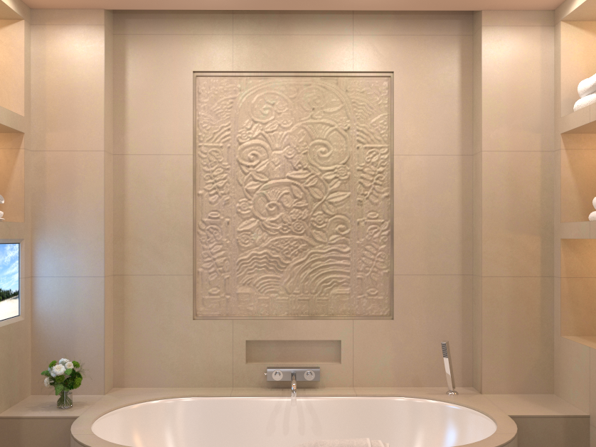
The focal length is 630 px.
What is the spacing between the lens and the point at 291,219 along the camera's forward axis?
3.38 metres

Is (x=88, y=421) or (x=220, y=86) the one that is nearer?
(x=88, y=421)

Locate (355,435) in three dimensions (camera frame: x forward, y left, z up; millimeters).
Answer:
(3119, -288, -1055)

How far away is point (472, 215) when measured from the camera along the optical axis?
337 cm

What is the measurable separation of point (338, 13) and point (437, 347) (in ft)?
6.11

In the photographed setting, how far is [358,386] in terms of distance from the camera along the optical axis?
335 centimetres

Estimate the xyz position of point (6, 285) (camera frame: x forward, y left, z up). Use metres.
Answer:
(2.95, 1.37, -0.29)

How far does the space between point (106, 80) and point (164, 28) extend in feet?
1.41

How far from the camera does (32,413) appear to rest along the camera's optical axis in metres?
2.83

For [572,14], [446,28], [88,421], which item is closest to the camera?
[88,421]

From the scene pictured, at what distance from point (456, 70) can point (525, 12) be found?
432 millimetres

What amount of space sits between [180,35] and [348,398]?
2092 millimetres

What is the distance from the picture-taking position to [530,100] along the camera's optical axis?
128 inches

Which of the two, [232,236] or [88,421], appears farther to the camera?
[232,236]

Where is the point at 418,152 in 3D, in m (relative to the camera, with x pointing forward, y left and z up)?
(3.38, -0.64, 0.38)

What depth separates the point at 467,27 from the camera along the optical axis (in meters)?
3.39

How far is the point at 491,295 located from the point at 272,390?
1229mm

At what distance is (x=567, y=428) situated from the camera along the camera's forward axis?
2.83 m

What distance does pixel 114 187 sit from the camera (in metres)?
3.35

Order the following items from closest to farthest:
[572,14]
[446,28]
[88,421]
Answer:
[88,421] < [572,14] < [446,28]

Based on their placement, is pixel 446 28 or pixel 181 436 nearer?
pixel 181 436

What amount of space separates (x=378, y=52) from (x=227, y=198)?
1.12 meters

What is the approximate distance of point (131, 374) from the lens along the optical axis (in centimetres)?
333
